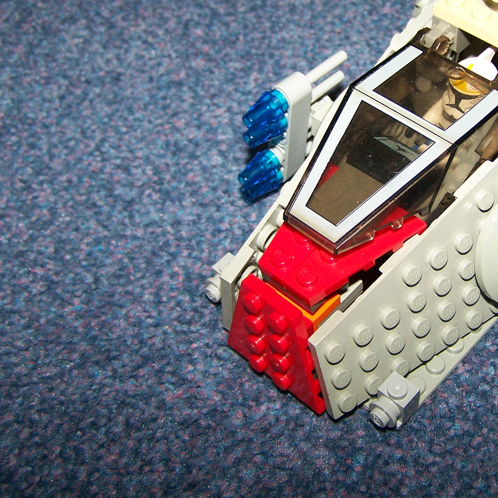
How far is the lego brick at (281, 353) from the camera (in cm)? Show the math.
Edge pixels: (247, 276), (321, 412)
Physical size ≈ 3.7 cm
Apparent size = √((321 − 247)² + (412 − 276)²) = 155 px
Focal length ≈ 920 px
Distance from the camera = focal length × physical size / apparent size = 920 × 3.7 / 155 = 22.0 cm
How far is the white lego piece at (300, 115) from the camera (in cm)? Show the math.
Edge pixels: (344, 52), (283, 181)
Physical size ≈ 4.1 cm
Apparent size = √((344 − 283)² + (181 − 52)²) = 143 px
Distance from the camera = focal length × physical size / apparent size = 920 × 4.1 / 143 = 26.4 cm
